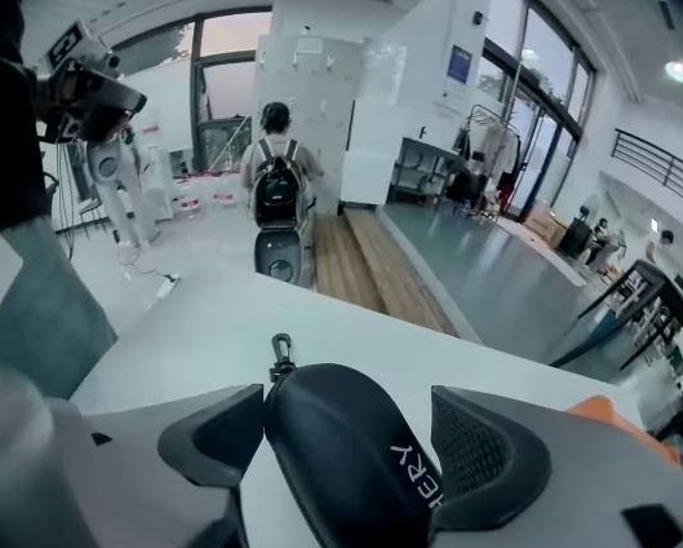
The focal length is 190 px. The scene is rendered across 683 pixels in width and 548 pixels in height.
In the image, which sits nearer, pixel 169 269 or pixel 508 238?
pixel 169 269

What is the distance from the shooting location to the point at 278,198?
1.208m

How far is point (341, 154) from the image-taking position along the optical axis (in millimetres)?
1827

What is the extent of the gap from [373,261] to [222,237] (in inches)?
57.76

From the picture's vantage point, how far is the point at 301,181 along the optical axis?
3.971 ft

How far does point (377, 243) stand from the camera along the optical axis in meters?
1.621

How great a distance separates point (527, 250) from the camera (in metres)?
2.121

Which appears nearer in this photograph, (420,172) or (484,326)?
(484,326)

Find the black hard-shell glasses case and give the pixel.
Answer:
(341,484)

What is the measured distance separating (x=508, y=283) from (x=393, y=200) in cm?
155.2

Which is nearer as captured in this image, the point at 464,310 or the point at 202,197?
the point at 464,310

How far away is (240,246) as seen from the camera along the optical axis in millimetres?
1675

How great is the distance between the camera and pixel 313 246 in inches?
68.29

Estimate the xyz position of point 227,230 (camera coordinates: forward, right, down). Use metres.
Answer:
(1.862, -1.173, -0.461)

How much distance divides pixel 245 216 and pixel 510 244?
3350mm

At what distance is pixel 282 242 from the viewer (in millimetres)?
1282

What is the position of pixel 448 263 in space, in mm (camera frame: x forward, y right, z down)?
(1398, 827, -95)

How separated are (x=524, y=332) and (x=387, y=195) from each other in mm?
1962
